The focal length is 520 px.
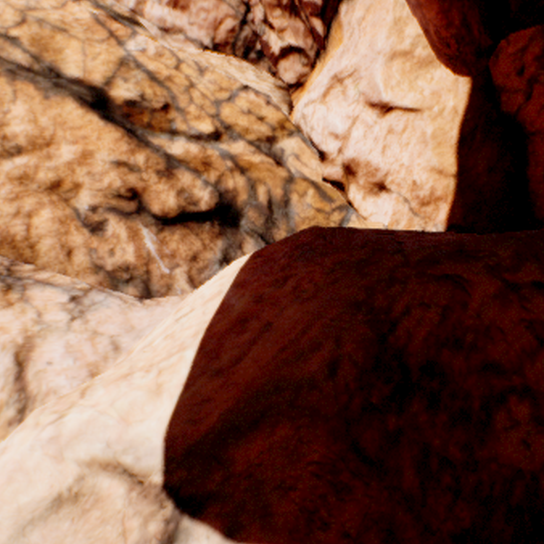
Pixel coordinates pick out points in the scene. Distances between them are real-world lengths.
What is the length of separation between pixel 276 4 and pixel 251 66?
957 cm

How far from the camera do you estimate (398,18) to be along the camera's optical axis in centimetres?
1806

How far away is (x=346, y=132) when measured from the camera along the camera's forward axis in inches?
737

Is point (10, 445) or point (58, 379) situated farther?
point (58, 379)

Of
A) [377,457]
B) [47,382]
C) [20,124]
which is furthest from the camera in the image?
[20,124]

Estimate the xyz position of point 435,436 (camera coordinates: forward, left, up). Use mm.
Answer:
(2355, -769, -767)

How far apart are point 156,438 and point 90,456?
31cm

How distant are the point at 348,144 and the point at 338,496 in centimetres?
1775

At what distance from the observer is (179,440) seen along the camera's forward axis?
236 centimetres

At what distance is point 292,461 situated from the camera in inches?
81.8

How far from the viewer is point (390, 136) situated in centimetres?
1741

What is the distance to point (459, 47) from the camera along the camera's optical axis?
8531 mm

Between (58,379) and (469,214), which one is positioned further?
(469,214)

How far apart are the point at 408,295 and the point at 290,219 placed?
644 inches

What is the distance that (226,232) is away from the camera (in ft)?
57.0

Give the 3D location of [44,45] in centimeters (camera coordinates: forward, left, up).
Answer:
(1693, 698, 711)

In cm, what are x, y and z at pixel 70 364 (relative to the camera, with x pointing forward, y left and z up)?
(859, 306, -141)

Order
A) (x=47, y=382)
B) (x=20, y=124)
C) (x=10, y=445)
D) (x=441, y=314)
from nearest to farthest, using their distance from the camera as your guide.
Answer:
(x=441, y=314) → (x=10, y=445) → (x=47, y=382) → (x=20, y=124)

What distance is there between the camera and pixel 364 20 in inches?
754

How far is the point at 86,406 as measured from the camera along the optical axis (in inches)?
104

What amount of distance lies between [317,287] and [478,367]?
0.93 metres

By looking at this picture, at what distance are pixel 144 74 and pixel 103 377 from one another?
1739 cm

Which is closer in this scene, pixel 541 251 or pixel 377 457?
pixel 377 457
